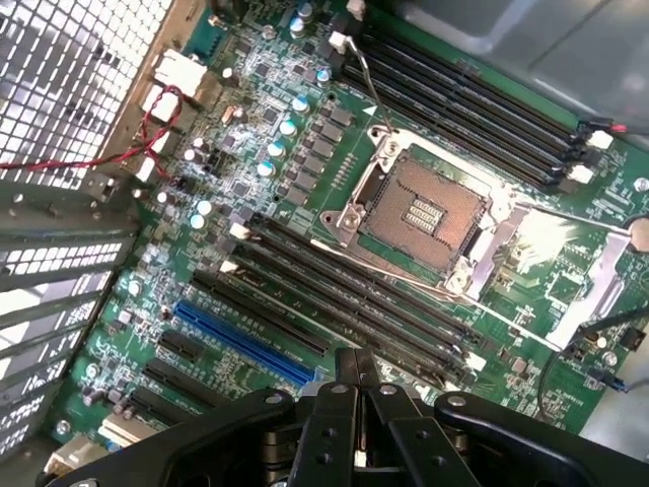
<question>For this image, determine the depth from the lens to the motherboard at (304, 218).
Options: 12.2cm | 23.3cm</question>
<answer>23.3cm</answer>
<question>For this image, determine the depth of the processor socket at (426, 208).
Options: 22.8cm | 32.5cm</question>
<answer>22.8cm</answer>
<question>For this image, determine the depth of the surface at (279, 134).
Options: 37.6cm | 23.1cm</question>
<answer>23.1cm</answer>
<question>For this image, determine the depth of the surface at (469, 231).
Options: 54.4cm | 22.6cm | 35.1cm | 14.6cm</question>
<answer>22.6cm</answer>
